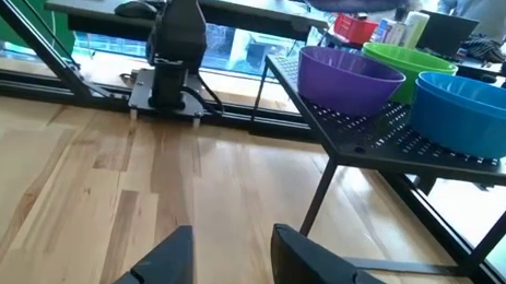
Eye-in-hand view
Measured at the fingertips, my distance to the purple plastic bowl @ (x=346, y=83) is 12.3 in.
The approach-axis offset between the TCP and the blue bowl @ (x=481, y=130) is 8.8 in.
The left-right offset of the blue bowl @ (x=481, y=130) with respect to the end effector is 9.7 in to the right.
